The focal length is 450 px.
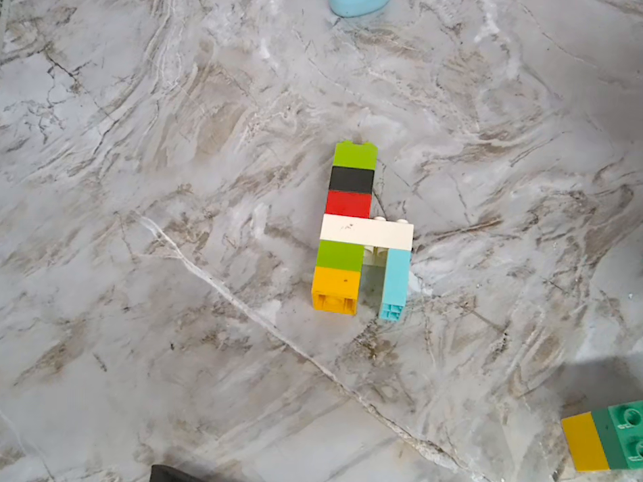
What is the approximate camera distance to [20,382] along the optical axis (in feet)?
1.05

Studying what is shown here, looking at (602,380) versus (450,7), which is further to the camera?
(450,7)

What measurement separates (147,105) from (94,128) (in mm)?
51

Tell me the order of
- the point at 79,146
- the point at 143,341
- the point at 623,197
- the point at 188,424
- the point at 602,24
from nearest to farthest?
1. the point at 188,424
2. the point at 143,341
3. the point at 623,197
4. the point at 79,146
5. the point at 602,24

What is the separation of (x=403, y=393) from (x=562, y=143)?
0.23 meters

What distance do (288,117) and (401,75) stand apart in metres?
0.11

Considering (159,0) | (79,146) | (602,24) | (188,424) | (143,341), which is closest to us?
(188,424)

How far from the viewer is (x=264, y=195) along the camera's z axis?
0.38 m

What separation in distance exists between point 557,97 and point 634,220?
0.379ft

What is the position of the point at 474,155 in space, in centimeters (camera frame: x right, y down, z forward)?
(12.3, -6.1, 39.1)

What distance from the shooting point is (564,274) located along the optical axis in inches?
13.56

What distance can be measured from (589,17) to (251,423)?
437mm

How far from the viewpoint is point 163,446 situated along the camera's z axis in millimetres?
298

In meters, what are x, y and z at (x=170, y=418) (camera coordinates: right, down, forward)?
(-0.109, 0.120, 0.307)

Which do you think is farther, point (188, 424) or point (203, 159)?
point (203, 159)

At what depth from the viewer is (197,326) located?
335 millimetres

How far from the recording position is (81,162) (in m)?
0.40

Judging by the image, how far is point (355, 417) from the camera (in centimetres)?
30.4

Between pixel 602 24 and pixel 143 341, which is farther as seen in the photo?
pixel 602 24

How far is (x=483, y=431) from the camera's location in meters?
0.30

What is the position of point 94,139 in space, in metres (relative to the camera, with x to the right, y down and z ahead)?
(-0.204, -0.081, 0.412)

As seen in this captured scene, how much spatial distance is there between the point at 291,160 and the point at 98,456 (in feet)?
0.86

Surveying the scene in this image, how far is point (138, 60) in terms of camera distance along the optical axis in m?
0.45
